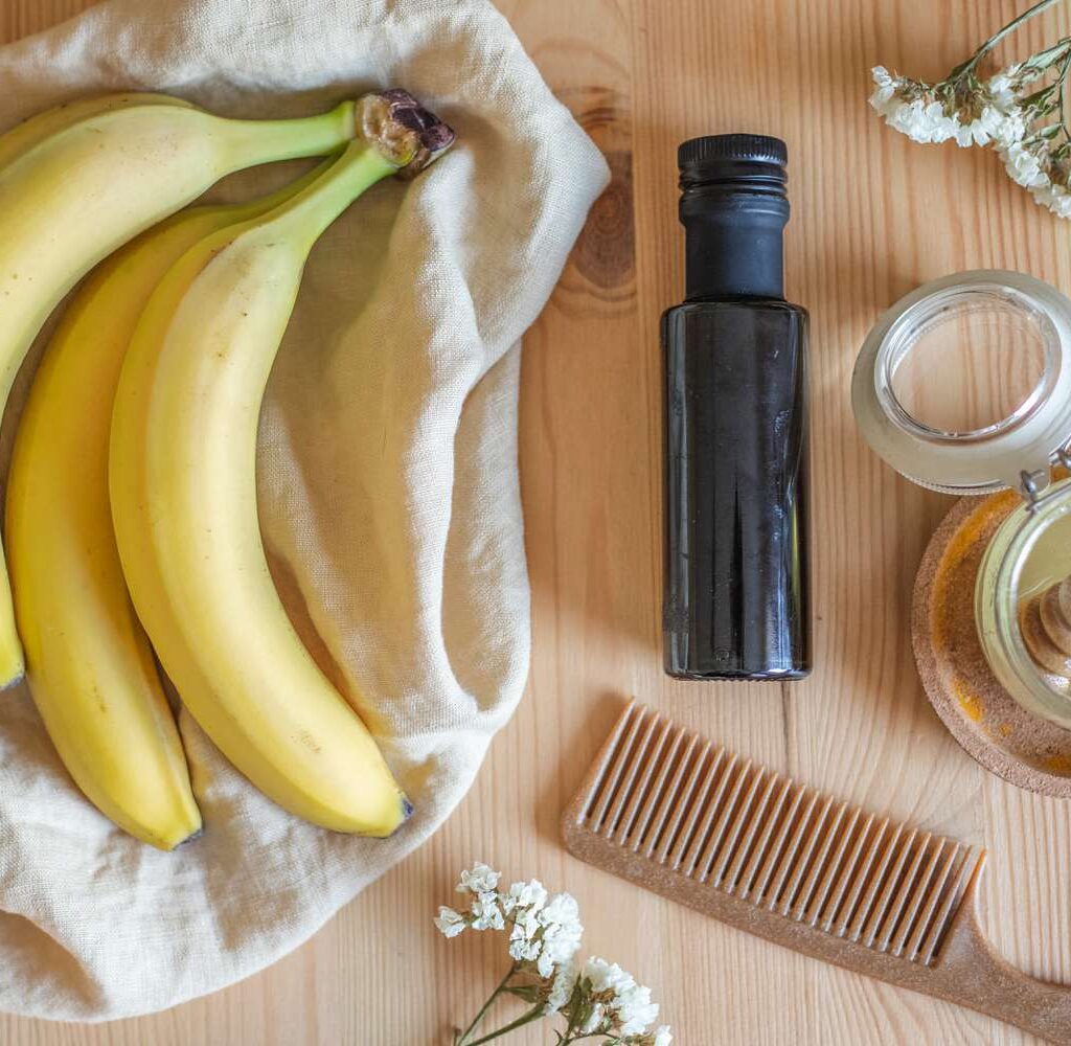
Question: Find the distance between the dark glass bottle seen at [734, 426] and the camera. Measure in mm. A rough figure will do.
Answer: approximately 496 mm

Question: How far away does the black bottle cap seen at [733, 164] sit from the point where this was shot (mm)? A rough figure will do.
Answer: approximately 485 mm

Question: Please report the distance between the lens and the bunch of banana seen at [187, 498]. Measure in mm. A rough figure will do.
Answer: approximately 489 mm

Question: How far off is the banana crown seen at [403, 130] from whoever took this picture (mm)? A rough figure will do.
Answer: approximately 507 mm

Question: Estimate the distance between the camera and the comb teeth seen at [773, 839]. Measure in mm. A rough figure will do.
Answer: approximately 531 mm

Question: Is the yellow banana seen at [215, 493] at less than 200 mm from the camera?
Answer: no

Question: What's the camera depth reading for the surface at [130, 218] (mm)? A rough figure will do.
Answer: approximately 493 mm

